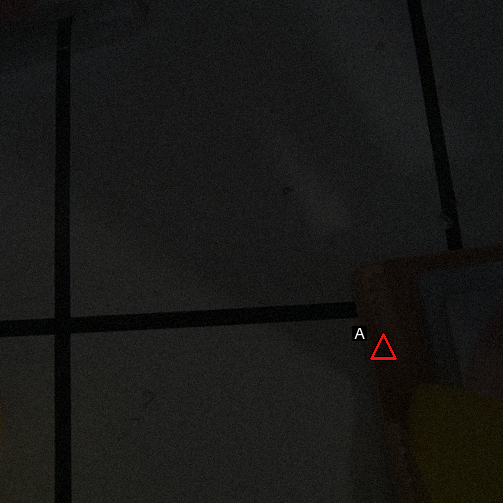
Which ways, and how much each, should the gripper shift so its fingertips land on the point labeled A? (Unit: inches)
The fingertips need to go 1.7 inches to the right, 0.3 inches up and 0.4 inches forward.
